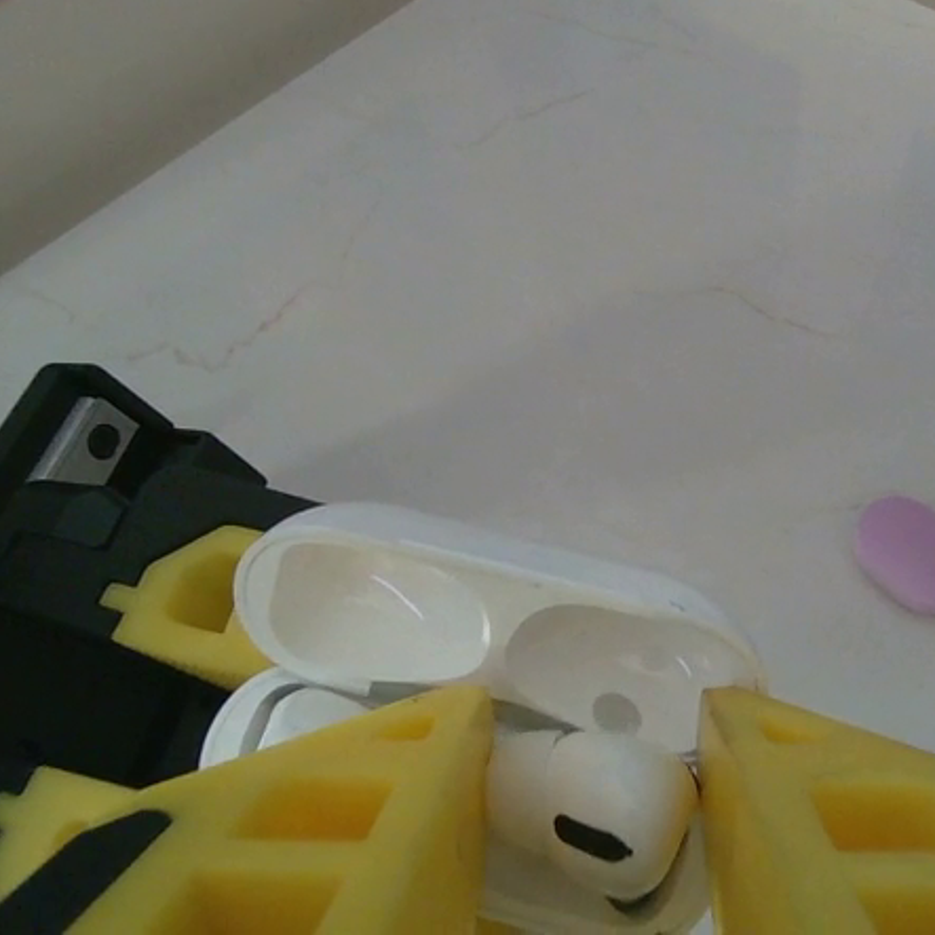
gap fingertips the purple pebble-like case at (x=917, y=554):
33.2 centimeters
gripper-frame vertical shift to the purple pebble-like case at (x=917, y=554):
15.4 centimeters down
